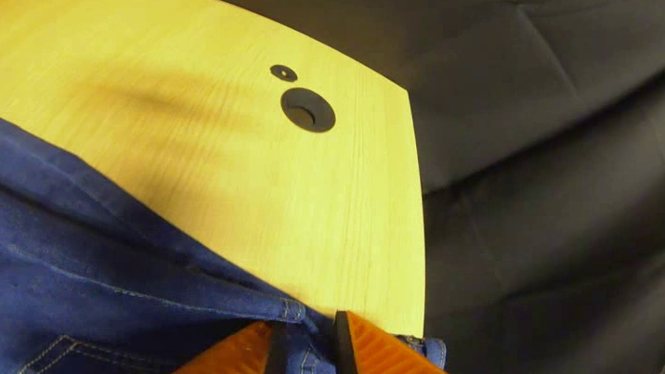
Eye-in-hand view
**Question:** Of the spot at pixel (165, 295) and the spot at pixel (403, 251), which sits deeper in the scene?
**Answer:** the spot at pixel (403, 251)

**Question:** Give me the depth of the spot at pixel (528, 359). No need to be exact.
**Answer:** 365 mm

**Question:** Estimate the camera's range to the spot at pixel (249, 166). No need to be exact.
**Answer:** 184 mm

